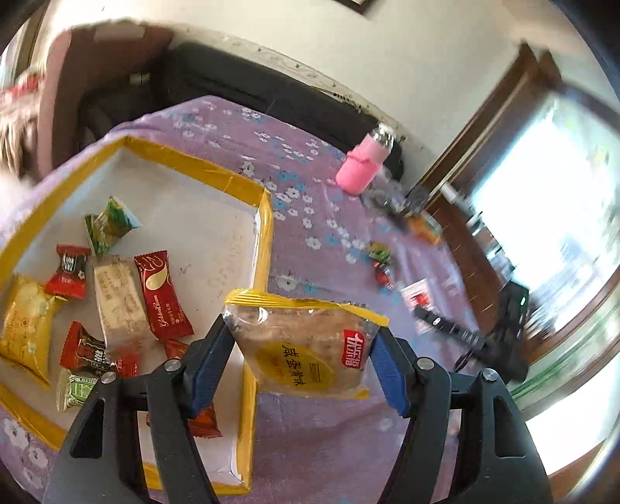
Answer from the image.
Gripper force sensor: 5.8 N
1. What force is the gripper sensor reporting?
The gripper force sensor reports 5.8 N.
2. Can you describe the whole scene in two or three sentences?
A gripper with two dark jaws holds a clear and yellow snack packet above a table covered with a purple flowered cloth. To the left is a shallow white box edged with yellow tape, holding several wrapped snacks in red, green, yellow and clear packaging. Further back are a pink and silver bottle, a few scattered items, a dark sofa and a bright window.
3. Work out how far the yellow-edged shallow box seen at (263, 240) is from the camera's viewpoint. Tell me briefly.
That's 25.5 centimeters.
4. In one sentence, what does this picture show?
A gripper is holding a wrapped snack over a flowered tablecloth, beside a yellow-edged box of assorted packaged snacks.
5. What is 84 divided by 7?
84 divided by 7 is 12.
